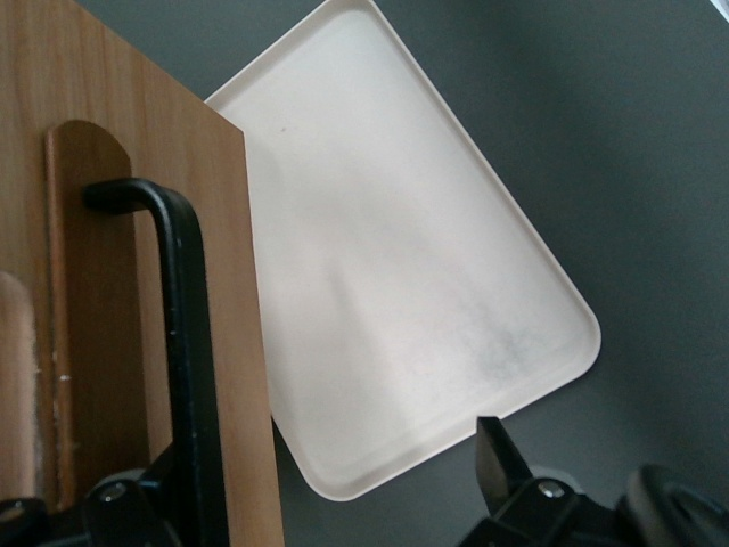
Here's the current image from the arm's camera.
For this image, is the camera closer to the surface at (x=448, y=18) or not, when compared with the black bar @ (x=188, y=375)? no
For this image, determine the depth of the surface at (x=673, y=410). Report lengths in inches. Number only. 12.3
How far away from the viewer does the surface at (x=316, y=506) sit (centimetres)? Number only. 37.9
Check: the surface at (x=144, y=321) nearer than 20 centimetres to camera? yes
